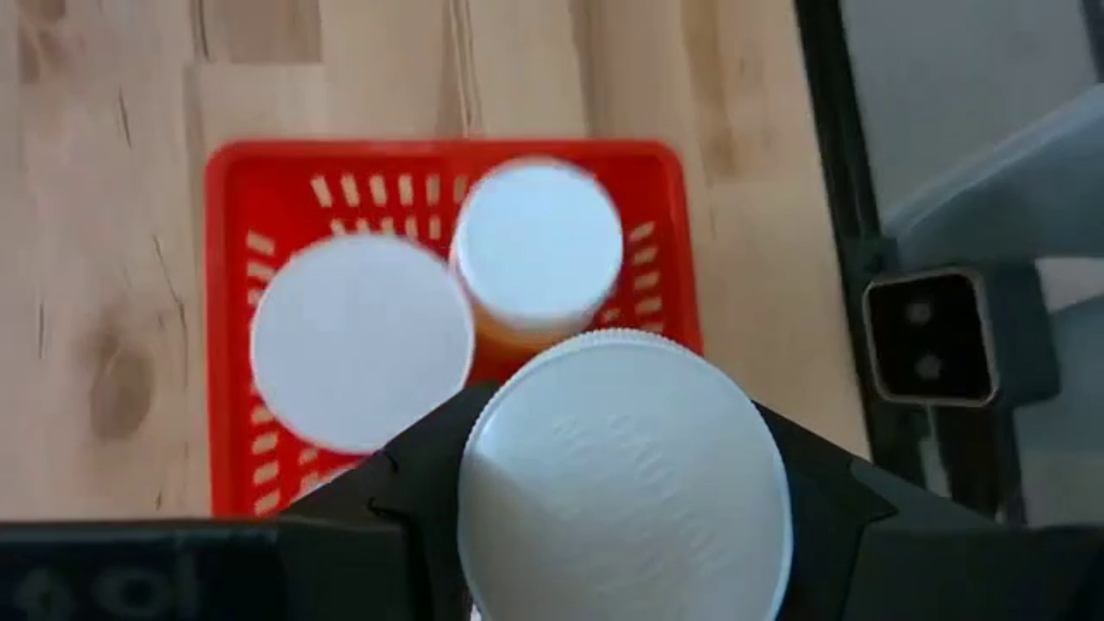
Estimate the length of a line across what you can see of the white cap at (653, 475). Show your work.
True size: about 4.4 cm
Edge pixels: (461, 475), (784, 475)
Apparent size = 784 - 461 = 323 px
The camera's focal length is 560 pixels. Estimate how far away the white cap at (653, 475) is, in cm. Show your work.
Distance = focal length * true size / apparent size = 560 * 4.4 / 323 = 7.6 cm
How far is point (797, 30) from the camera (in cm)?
22.5
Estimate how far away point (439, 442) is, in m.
0.077
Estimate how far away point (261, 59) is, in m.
0.183
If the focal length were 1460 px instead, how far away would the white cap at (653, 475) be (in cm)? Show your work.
Distance = focal length * true size / apparent size = 1460 * 4.4 / 323 = 19.9 cm
